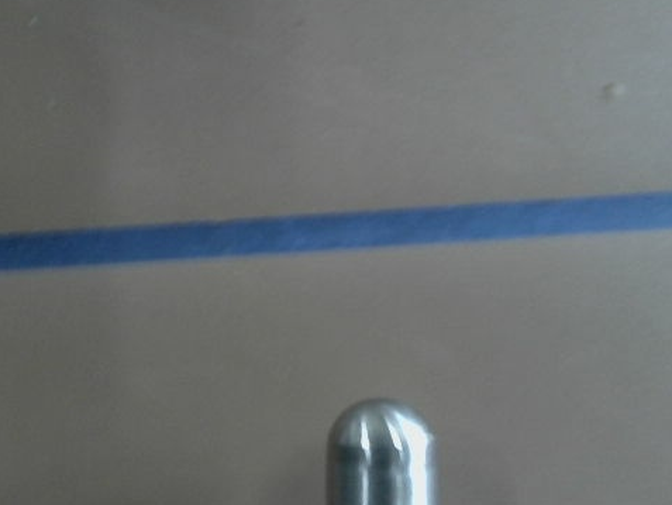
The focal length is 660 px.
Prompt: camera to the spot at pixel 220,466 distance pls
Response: ~0.168 m

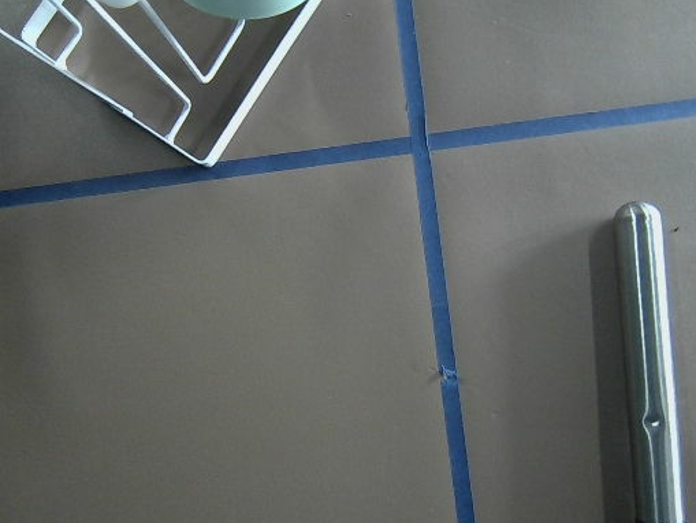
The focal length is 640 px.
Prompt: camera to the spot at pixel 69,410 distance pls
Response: ~0.369 m

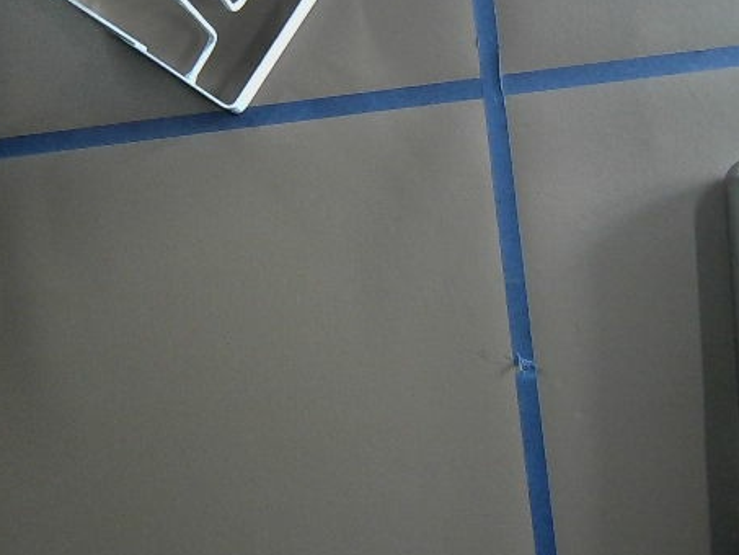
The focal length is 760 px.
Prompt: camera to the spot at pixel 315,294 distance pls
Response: ~0.365 m

